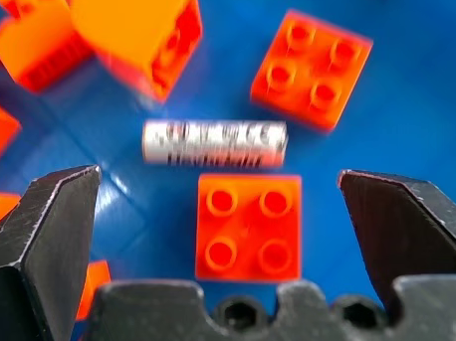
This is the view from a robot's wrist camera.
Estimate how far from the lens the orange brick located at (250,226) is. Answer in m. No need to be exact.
about 0.12 metres
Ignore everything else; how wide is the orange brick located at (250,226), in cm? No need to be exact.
about 3 centimetres
